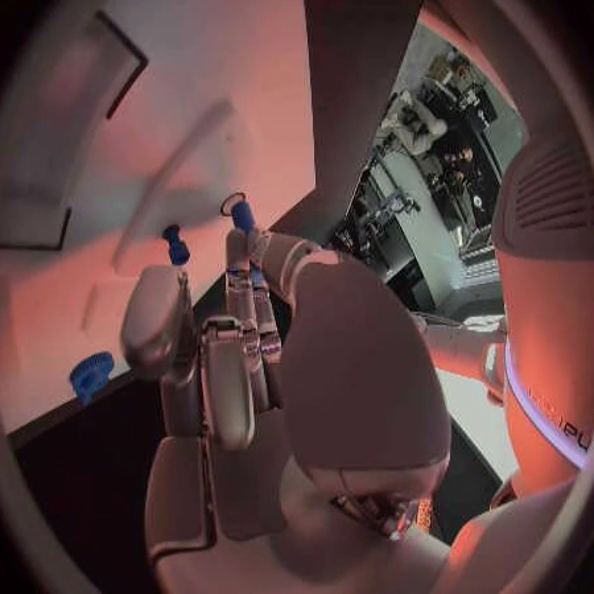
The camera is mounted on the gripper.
What distance separates pixel (x=351, y=161) from the small blue peg at (x=239, y=215)? Tell me briefly.
Answer: Somewhere around 19.9 centimeters.
Based on this photo, what's the distance between pixel (x=260, y=139) and pixel (x=215, y=230)? Tell me briefly.
Answer: I'd say 7.5 centimeters.
Where along the depth axis is pixel (x=258, y=124), counting from the camera? Tell me briefly.
Answer: Close to 8.9 centimeters.
Need depth of the small blue peg at (x=239, y=215) from the camera. Tell me briefly.
Answer: 12.2 centimeters or so.
Tell me by how much pixel (x=351, y=161) is farther from the camera than pixel (x=160, y=222). Tell me briefly.
Answer: Depth difference is 14.1 centimeters.
